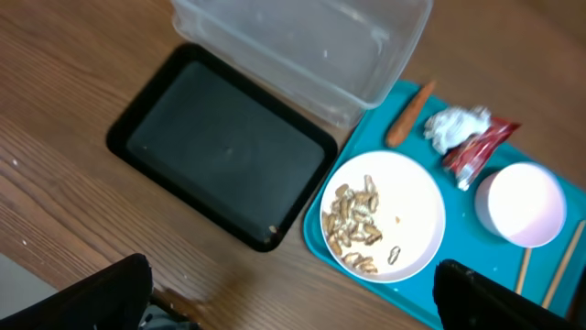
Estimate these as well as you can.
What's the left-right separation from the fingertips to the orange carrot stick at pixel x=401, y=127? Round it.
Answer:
Right 16 cm
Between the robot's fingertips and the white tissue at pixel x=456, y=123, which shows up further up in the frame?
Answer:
The white tissue at pixel x=456, y=123
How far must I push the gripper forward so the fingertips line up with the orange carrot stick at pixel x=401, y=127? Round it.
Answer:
About 35 cm
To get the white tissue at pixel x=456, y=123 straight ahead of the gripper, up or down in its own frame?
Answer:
Down
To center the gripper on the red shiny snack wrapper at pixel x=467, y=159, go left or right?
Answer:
Right
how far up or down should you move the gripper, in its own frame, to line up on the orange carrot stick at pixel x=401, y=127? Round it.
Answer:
Down 7 cm
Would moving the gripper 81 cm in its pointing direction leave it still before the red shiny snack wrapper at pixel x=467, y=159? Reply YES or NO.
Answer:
NO
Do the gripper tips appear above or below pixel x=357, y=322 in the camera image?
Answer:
Above
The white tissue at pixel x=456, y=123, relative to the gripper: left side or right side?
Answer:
Right
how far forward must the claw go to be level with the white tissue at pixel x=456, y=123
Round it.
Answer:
About 35 cm
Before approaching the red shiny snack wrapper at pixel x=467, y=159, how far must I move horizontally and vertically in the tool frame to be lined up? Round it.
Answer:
Right 26 cm / down 11 cm
